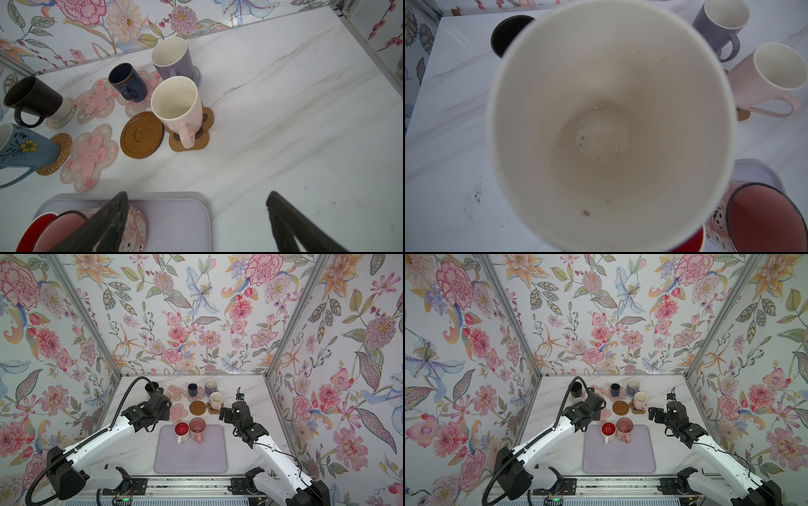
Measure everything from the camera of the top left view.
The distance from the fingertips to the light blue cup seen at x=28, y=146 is 419 mm.
